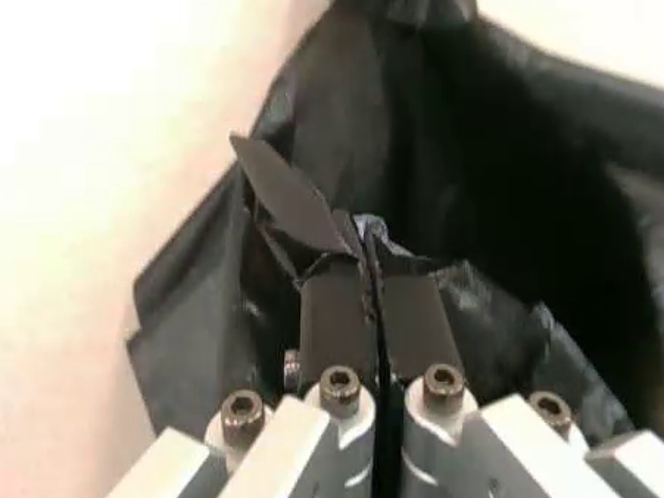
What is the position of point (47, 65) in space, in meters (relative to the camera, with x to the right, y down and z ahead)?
(-0.114, -0.055, 0.188)

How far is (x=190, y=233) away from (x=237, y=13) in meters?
0.079

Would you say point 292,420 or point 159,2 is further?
point 159,2

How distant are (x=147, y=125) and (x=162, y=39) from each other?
0.029 m

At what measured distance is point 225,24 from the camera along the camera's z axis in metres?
0.210

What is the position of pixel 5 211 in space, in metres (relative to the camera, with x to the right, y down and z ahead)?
(-0.138, -0.012, 0.197)

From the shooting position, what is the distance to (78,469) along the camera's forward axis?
0.816 feet

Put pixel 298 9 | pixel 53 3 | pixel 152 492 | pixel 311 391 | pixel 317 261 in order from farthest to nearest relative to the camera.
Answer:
pixel 298 9 → pixel 53 3 → pixel 317 261 → pixel 311 391 → pixel 152 492

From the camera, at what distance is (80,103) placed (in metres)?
0.197

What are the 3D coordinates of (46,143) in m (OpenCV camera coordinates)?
(-0.119, -0.033, 0.196)

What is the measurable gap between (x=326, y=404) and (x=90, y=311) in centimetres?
17.9

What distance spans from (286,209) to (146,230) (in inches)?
4.37

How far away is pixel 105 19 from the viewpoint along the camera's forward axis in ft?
0.626

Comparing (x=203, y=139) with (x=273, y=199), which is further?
(x=203, y=139)

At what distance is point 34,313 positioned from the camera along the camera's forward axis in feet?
0.707

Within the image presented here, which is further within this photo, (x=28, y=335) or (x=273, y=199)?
(x=28, y=335)

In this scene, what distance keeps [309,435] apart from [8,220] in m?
0.184

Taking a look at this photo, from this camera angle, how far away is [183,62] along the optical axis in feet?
0.683

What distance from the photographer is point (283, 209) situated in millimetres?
143

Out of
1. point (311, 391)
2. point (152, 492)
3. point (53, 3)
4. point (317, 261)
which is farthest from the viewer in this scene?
point (53, 3)

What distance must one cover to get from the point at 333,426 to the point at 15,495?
239mm

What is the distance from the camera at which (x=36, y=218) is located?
20.3 centimetres

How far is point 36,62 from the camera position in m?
0.186
